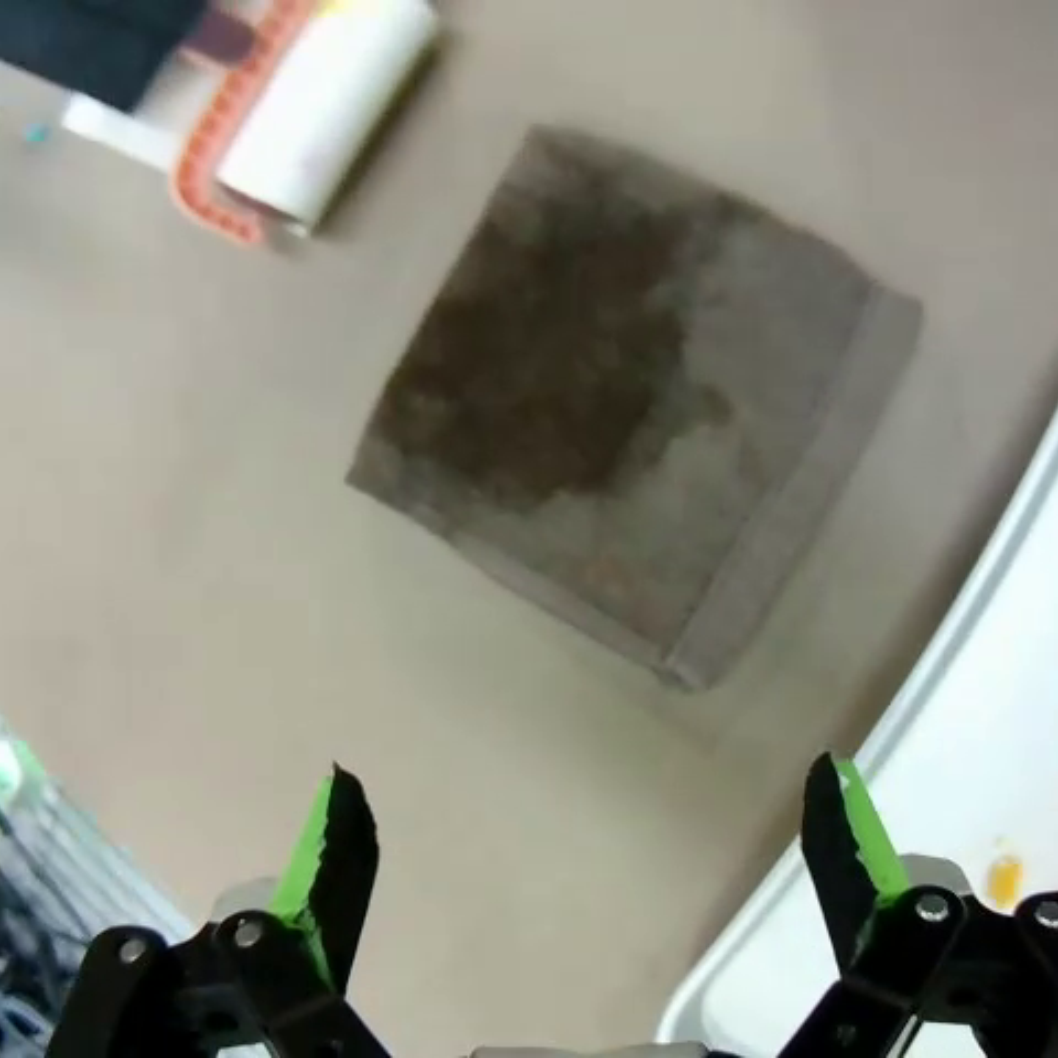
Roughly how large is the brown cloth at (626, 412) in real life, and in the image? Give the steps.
True size ≈ 16.5 cm
Endpoints: (524, 594), (746, 200)
Apparent size = √((746 − 524)² + (594 − 200)²) = 452 px
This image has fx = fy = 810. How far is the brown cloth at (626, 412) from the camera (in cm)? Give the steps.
Distance from the camera = focal length × true size / apparent size = 810 × 16.5 / 452 = 29.6 cm
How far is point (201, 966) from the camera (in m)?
0.089
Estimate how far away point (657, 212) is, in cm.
27.2
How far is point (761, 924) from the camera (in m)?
0.280
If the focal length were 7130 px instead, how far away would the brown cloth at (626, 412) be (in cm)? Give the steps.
Distance from the camera = focal length × true size / apparent size = 7130 × 16.5 / 452 = 260.3 cm
